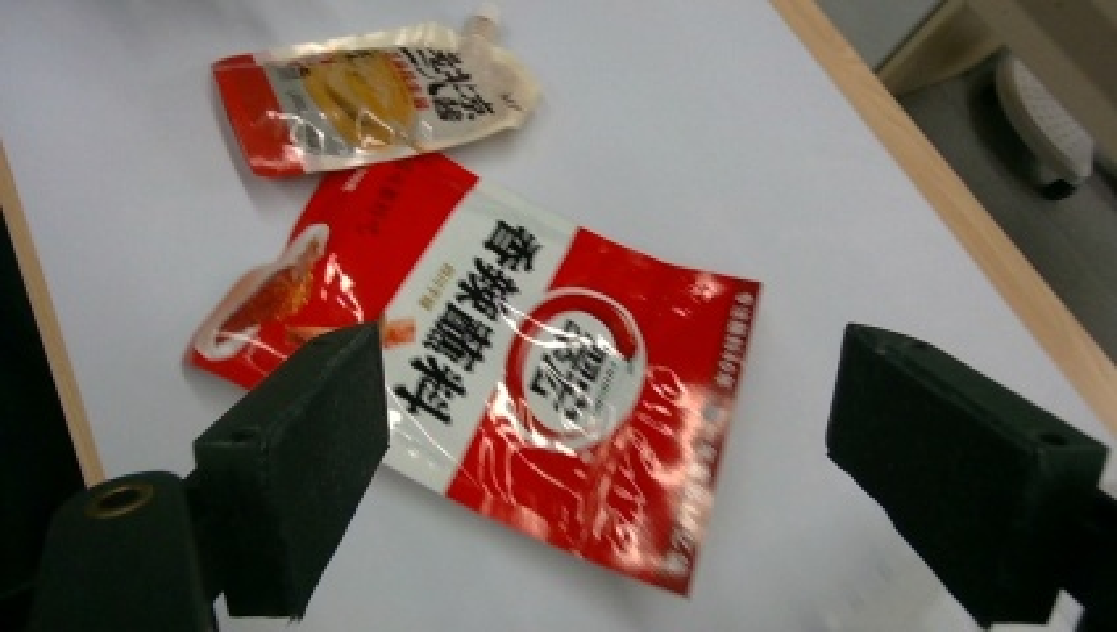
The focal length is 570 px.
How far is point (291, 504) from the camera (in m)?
0.07
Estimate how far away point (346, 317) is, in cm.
23.9
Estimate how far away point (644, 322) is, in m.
0.28
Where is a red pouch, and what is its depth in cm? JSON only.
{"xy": [565, 341], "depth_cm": 27.1}
